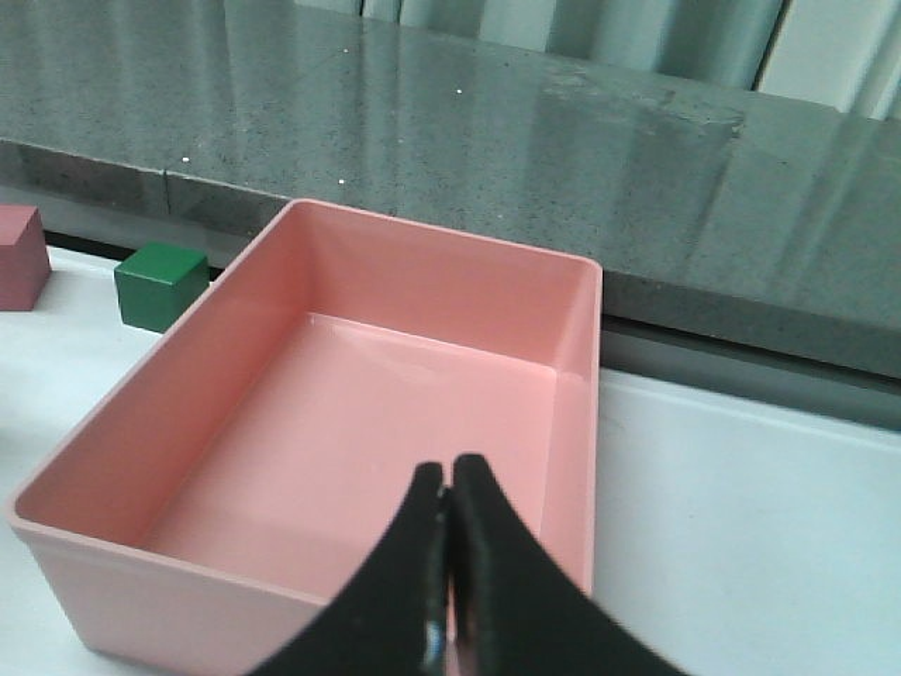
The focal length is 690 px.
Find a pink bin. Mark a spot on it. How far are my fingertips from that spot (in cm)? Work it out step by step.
Where the fingertips would meet: pixel (463, 512), depth ≈ 11.7 cm
Pink bin: pixel (438, 233), depth ≈ 51.7 cm
Ahead = object depth - fingertip depth = 51.7 - 11.7 = 40.0 cm
Right of the fingertips ≈ -0.8 cm
Down from the fingertips ≈ -9.8 cm
Distance = √(ahead² + right² + down²) = √(40.0² + (-0.8)² + (-9.8)²) = 41.2 cm
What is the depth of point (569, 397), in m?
0.471
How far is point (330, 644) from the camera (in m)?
0.066
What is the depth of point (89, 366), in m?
0.503
